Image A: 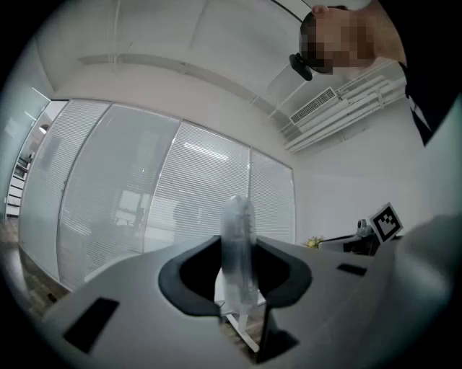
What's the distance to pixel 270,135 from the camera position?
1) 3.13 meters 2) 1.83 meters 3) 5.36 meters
2
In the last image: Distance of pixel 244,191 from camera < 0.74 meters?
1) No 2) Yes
1
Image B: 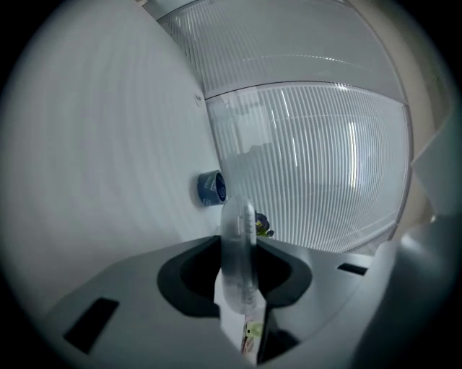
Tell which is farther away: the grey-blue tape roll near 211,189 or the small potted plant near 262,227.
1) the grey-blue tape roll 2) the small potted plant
2
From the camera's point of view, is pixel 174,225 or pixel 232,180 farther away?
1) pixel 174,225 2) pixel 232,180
2
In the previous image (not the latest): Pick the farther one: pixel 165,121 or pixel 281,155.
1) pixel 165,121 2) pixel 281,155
2
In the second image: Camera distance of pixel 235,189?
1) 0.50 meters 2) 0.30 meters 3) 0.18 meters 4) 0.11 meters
1
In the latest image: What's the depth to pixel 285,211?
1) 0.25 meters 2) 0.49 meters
2
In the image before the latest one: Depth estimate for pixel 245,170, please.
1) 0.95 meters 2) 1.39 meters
2
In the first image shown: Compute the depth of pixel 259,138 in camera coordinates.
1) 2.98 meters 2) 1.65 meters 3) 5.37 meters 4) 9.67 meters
2
